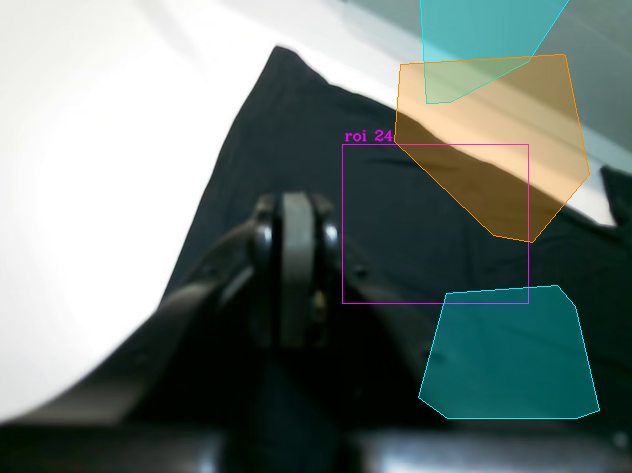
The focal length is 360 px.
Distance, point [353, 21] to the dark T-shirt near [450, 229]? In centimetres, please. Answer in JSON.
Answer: {"answer_cm": 30.5}
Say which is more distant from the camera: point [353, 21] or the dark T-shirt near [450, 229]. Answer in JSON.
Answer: {"answer": "point [353, 21]"}
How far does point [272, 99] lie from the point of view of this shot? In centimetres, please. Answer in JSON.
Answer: {"answer_cm": 34.0}
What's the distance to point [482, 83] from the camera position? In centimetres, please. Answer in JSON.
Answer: {"answer_cm": 50.7}
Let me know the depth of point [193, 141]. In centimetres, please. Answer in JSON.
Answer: {"answer_cm": 28.8}
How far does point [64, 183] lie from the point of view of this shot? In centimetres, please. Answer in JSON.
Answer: {"answer_cm": 23.2}
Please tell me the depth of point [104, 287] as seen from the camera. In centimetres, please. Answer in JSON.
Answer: {"answer_cm": 21.0}
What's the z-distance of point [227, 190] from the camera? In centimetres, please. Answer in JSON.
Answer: {"answer_cm": 27.4}
